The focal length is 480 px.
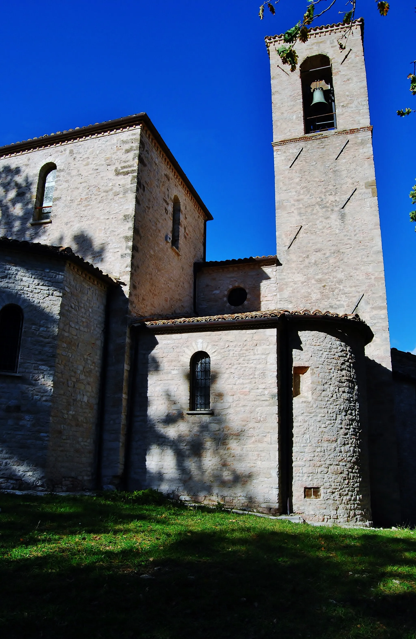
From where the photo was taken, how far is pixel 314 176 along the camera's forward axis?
52.7 ft

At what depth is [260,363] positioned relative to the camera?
436 inches

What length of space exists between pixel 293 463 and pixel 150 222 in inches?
303

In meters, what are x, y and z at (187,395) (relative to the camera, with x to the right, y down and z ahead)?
(-0.49, 1.79, 11.48)

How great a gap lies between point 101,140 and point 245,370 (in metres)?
8.07

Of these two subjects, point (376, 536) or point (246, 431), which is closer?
point (376, 536)

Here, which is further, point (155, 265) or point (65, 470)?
point (155, 265)

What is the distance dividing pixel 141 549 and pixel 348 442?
622cm

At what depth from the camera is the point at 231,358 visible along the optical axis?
11375 mm

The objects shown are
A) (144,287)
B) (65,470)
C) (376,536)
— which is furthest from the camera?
(144,287)

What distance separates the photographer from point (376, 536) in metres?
8.29

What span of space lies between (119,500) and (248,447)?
2.95 meters

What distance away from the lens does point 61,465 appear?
10.2 metres

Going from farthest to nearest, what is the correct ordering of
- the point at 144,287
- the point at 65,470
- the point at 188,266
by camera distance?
the point at 188,266 → the point at 144,287 → the point at 65,470

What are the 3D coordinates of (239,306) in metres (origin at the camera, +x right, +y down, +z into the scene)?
(1.03, -0.42, 15.92)

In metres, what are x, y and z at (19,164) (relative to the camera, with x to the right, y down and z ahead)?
(-5.94, -4.86, 15.26)

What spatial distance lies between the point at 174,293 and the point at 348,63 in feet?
33.4

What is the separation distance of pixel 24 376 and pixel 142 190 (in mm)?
6348

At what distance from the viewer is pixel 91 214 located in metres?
13.5

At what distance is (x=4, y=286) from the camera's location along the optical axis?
33.7 feet

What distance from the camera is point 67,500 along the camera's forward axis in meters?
8.74

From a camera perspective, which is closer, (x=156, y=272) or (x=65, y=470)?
(x=65, y=470)

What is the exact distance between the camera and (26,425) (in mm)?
9734
